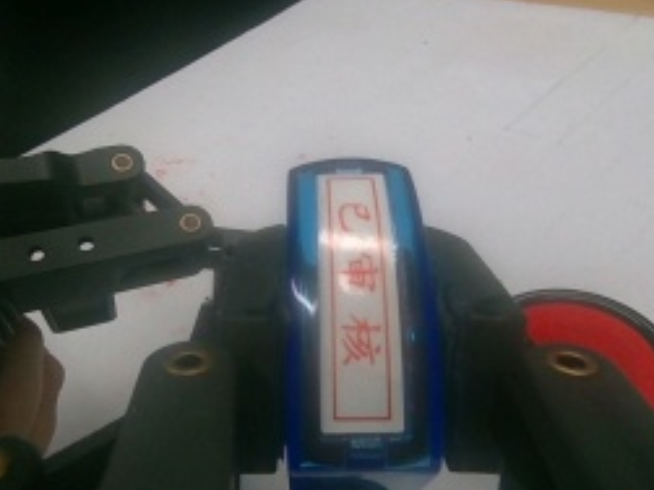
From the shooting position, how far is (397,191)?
0.095 m

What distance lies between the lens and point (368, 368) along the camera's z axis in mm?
81

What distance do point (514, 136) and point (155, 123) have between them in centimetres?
23.9

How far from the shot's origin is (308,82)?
0.397 metres

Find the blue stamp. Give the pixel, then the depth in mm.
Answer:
[358,324], 83 mm

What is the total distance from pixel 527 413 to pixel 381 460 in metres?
0.022

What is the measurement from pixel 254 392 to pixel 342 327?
0.052 ft

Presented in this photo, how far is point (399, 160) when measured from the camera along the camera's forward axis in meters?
0.309

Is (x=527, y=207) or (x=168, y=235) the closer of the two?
(x=168, y=235)

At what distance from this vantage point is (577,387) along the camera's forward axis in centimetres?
6.7

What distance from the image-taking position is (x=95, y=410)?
0.221m

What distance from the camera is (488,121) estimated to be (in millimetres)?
321

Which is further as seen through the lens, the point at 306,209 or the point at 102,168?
the point at 102,168

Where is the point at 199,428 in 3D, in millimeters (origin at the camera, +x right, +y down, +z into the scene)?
(-14, 20, 59)

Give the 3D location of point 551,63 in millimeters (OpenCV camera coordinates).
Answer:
(136, -111, 354)

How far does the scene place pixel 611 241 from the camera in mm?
238

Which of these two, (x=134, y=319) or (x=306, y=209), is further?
(x=134, y=319)
